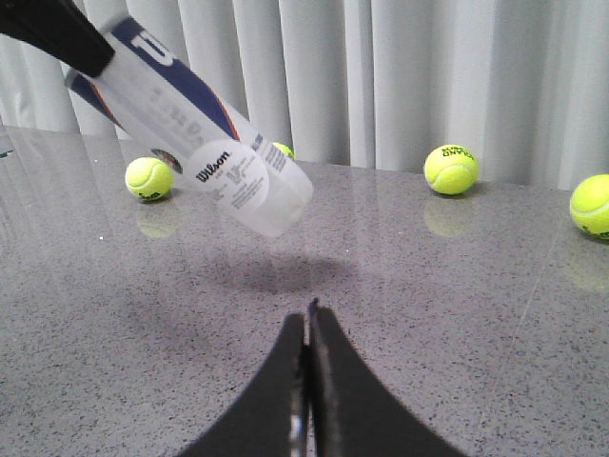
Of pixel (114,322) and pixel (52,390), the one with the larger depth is pixel (114,322).
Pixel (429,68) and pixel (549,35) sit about 15.4 cm from each other.
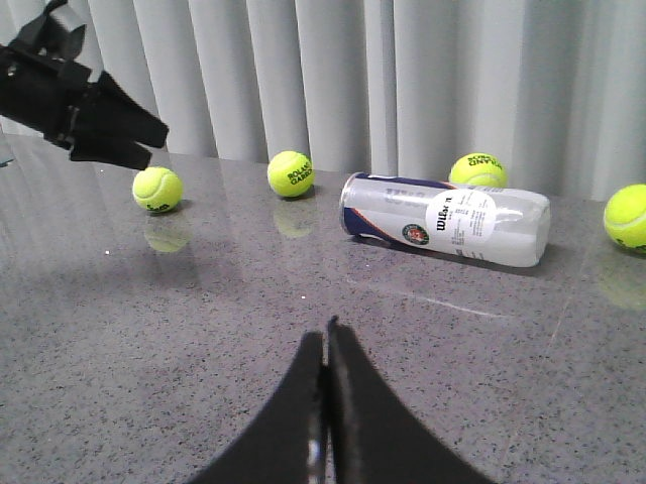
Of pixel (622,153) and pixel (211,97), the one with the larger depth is pixel (211,97).
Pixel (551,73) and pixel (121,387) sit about 58.1 cm from each other.
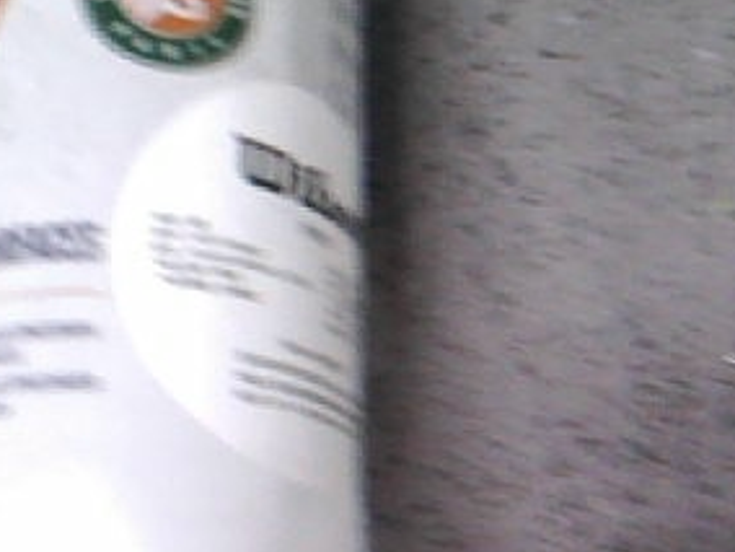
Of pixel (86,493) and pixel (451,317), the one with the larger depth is pixel (451,317).
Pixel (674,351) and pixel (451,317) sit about 4.7 cm from each other.
